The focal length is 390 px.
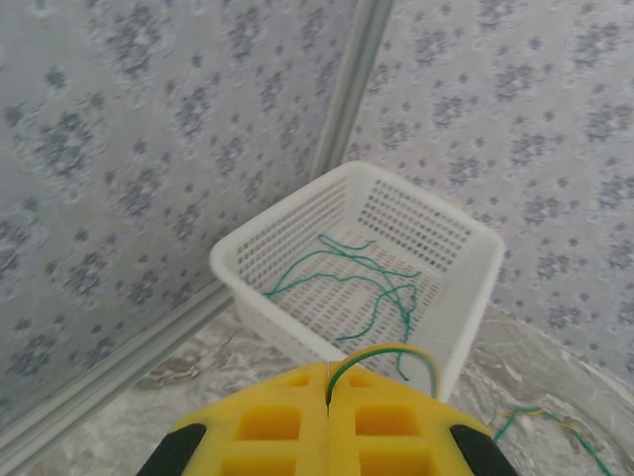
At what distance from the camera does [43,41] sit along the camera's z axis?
221mm

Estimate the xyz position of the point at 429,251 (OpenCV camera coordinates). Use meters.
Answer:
(0.168, 0.020, 0.608)

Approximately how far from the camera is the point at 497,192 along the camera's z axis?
546 mm

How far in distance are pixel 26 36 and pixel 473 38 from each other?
463 millimetres

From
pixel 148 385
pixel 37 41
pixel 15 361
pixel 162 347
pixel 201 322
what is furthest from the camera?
pixel 201 322

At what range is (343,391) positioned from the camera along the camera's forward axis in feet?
0.248

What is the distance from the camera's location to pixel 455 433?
0.199 ft

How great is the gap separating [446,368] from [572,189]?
309 mm

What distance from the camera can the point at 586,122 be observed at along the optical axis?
0.456m

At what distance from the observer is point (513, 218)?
550 mm

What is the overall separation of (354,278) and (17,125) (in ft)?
1.376

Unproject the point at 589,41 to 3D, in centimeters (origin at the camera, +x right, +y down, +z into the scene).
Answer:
(29.5, -21.7, 42.3)

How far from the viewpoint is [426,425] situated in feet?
0.207

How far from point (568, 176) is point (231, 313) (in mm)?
456

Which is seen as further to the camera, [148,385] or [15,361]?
[148,385]

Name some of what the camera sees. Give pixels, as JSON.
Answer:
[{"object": "green-and-yellow cable", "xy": [381, 350]}]

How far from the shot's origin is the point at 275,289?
0.499m

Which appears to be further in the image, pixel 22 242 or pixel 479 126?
pixel 479 126
